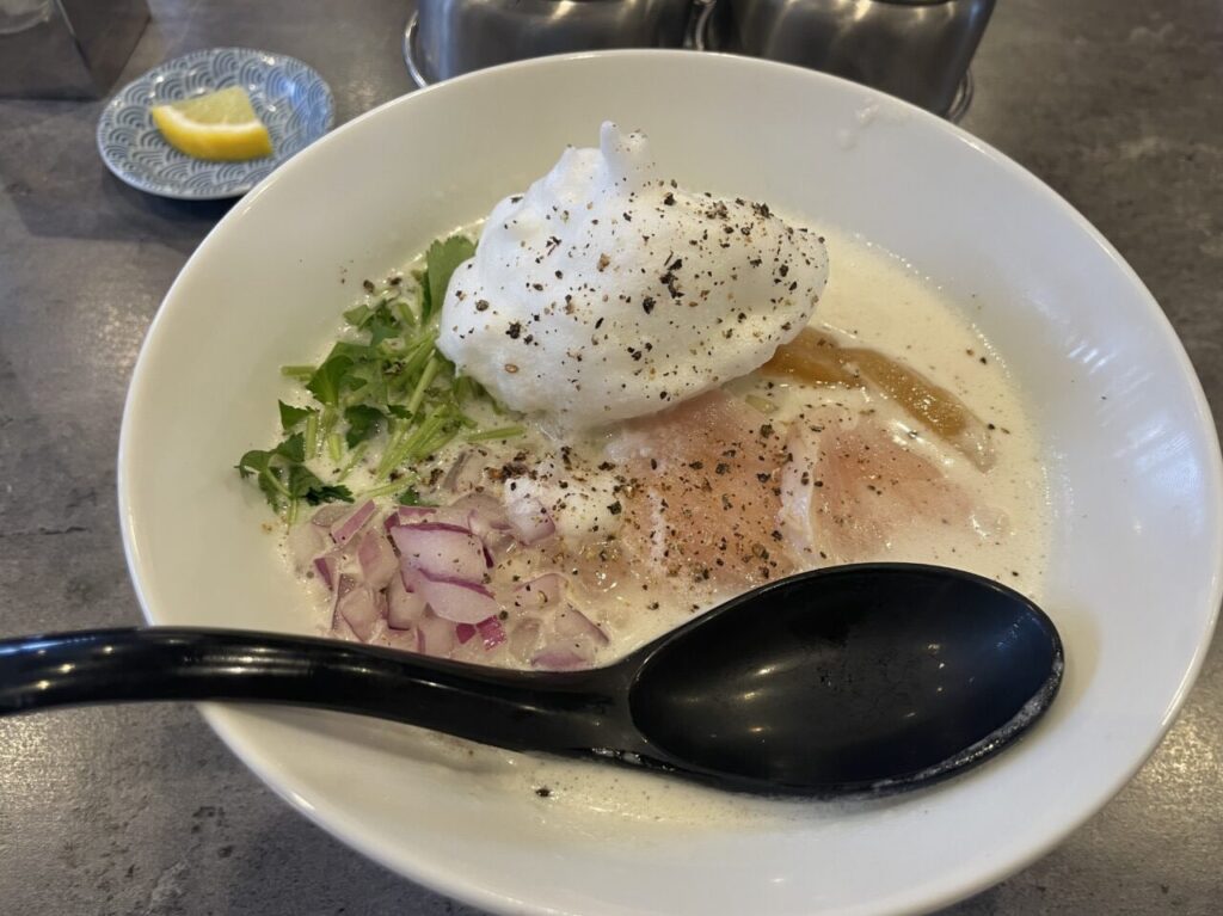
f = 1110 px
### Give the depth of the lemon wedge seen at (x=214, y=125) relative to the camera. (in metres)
approx. 0.355 m

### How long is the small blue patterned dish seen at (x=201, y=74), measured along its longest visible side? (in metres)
approx. 0.079 m

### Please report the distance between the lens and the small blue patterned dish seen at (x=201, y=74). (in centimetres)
approx. 38.1 cm

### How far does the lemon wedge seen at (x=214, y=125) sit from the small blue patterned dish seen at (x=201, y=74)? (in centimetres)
approx. 3.9 cm

